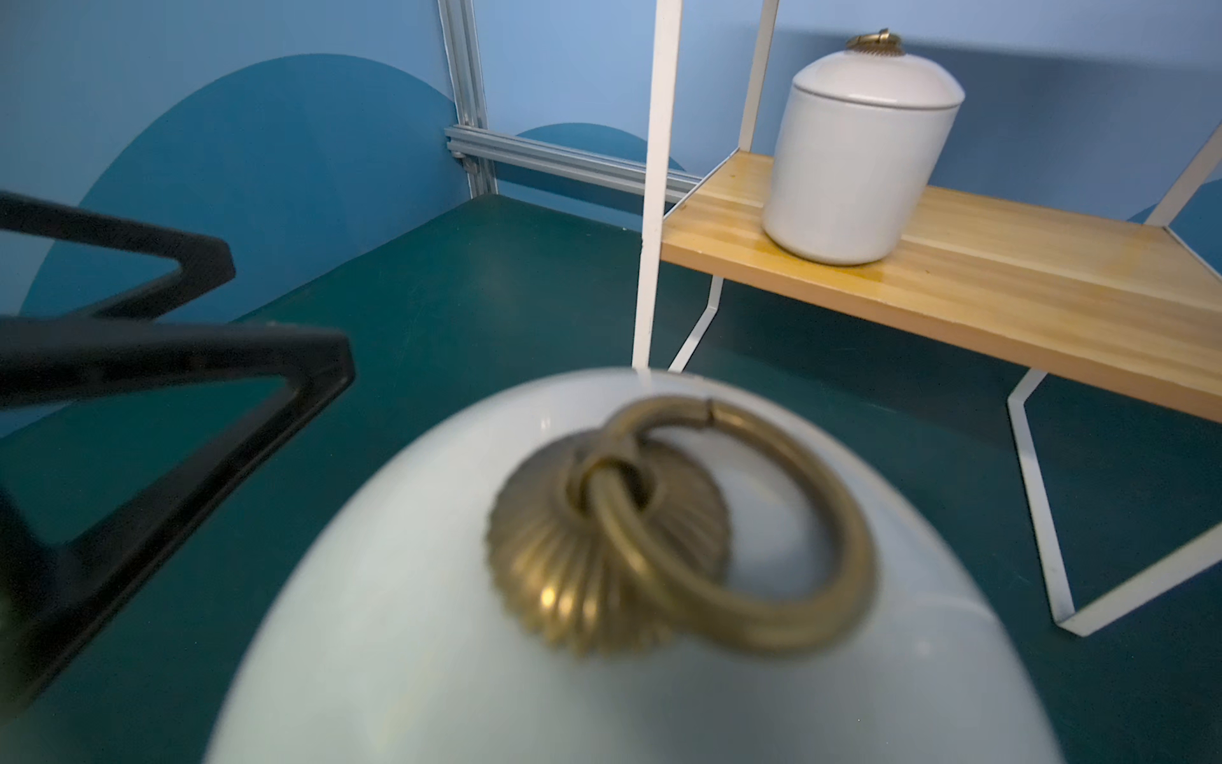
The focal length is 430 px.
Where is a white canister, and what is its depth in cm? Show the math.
Position in the image: (872, 109)
Edges: (784, 117), (928, 179)
Size in the image = √((928 − 784)² + (179 − 117)²) = 157 px
Real size ≈ 7.8 cm
Distance = focal length × real size / size in the image = 430 × 7.8 / 157 = 21.4 cm
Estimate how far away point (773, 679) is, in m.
0.07
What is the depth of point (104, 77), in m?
0.35
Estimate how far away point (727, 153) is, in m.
0.55
